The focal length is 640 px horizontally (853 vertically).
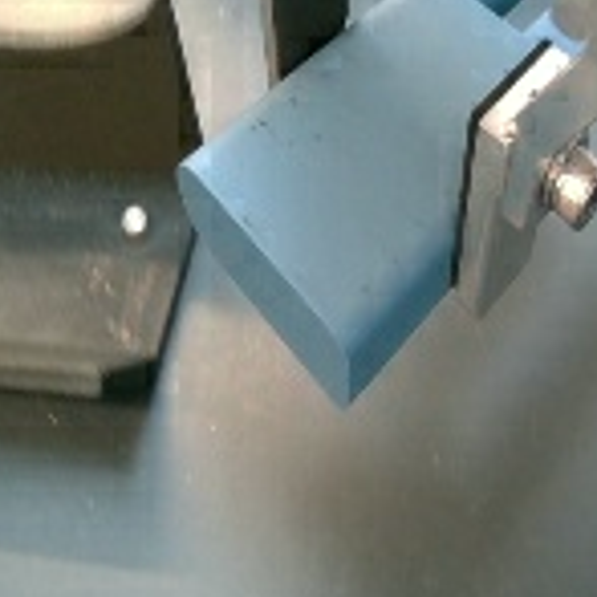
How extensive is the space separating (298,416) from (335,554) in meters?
0.041

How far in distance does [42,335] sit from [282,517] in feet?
0.356

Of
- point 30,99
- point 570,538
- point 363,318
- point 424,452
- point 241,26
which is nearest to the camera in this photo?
point 363,318

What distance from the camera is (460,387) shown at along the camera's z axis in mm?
223

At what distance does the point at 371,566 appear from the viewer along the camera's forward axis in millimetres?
197

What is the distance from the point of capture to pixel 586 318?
230mm

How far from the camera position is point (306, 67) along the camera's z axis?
0.147 metres

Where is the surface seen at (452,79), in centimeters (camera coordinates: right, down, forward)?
(3.6, -3.8, 14.3)

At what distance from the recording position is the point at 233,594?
0.653 feet

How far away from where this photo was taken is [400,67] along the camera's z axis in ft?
0.479

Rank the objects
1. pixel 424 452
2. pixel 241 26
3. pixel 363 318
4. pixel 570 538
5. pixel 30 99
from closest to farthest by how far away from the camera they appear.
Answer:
pixel 363 318 → pixel 570 538 → pixel 424 452 → pixel 30 99 → pixel 241 26

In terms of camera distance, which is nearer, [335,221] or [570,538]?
[335,221]

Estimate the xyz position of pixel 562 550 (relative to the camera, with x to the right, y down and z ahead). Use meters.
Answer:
(0.082, 0.059, 0.190)

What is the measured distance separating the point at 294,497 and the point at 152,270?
0.094 meters

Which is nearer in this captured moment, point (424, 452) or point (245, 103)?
point (424, 452)

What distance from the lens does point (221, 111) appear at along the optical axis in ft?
1.025

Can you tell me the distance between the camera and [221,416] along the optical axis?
0.756ft

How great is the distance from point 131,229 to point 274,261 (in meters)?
0.153

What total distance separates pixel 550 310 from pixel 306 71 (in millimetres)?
135

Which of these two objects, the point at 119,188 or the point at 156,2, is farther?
the point at 119,188

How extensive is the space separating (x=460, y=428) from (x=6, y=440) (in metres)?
0.162

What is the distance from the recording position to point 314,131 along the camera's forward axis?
138 millimetres

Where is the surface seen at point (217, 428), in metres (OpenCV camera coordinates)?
(-0.028, 0.035, 0.228)
